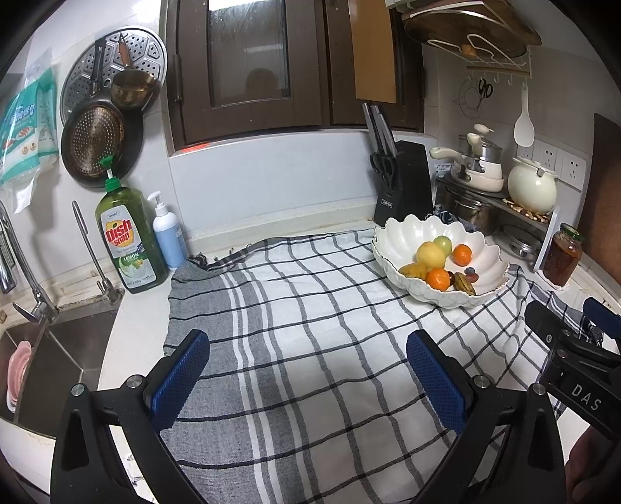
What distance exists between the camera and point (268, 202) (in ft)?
1.88

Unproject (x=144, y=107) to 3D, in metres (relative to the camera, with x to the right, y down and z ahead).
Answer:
(-0.347, -0.330, 0.335)

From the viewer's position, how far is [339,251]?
0.54m

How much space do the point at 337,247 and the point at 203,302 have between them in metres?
0.31

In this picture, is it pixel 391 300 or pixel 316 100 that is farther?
pixel 316 100

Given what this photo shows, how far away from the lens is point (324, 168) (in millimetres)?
571

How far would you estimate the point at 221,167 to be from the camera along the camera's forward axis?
19.05 inches

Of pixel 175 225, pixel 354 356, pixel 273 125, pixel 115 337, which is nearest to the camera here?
pixel 354 356

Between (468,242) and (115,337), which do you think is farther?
(468,242)

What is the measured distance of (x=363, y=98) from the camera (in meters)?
0.57

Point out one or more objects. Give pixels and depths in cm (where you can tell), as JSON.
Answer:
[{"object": "checked cloth", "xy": [310, 349], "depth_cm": 32.1}, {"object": "pump bottle", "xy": [169, 236], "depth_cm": 44.6}, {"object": "tap", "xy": [27, 279]}, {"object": "white scalloped bowl", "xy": [399, 236], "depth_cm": 50.8}, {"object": "dish soap bottle", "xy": [130, 236], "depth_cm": 37.4}, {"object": "sink", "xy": [50, 360]}]

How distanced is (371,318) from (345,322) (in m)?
0.04

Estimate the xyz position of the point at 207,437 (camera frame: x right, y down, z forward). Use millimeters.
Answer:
(-117, 204, 207)

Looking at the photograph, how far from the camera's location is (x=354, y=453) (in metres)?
0.19

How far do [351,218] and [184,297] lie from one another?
0.47 metres

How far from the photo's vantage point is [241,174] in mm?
511

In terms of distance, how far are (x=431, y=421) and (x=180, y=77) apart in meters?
0.78

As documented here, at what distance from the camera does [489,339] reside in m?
0.29
